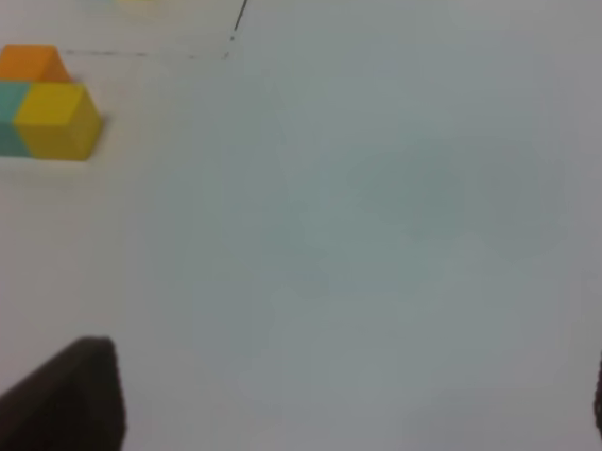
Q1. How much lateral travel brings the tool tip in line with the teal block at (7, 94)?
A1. About 21.0 centimetres to the left, I think.

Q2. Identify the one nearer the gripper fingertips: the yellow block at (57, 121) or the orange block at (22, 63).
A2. The yellow block is closer.

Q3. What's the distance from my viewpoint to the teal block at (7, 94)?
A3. Depth: 41.7 centimetres.

